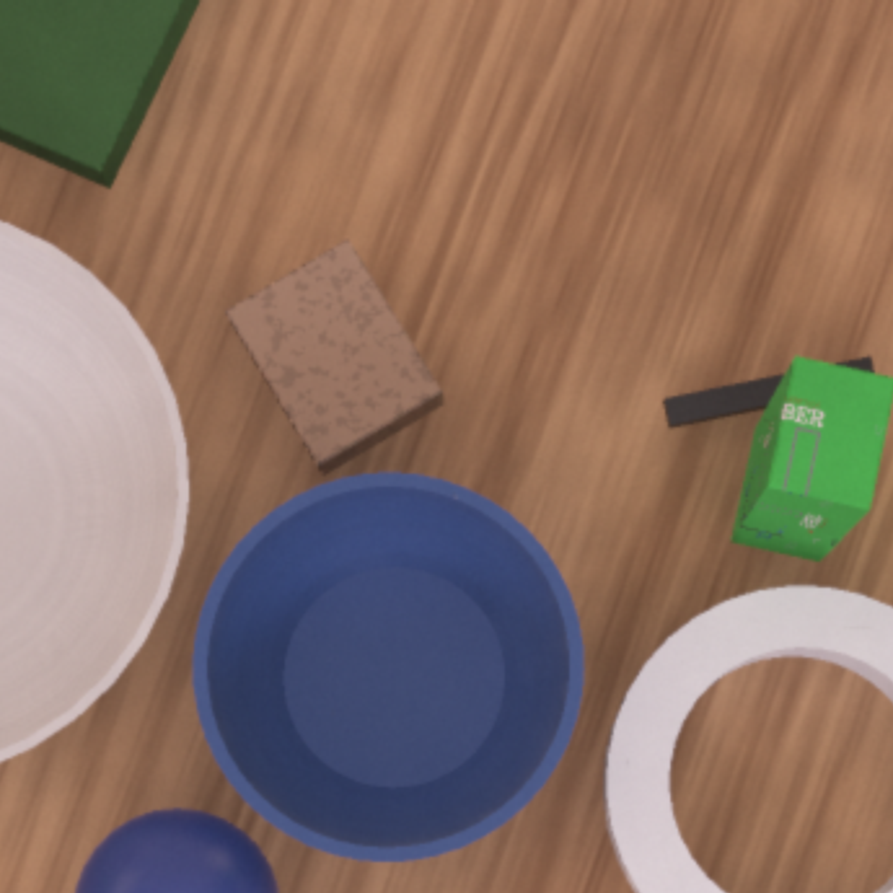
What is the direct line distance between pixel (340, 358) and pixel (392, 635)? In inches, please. 3.2
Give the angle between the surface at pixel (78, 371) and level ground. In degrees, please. 41
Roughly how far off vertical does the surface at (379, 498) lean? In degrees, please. 19
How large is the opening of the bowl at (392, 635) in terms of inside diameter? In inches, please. 3.9
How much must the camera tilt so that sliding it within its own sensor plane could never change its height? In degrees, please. 11
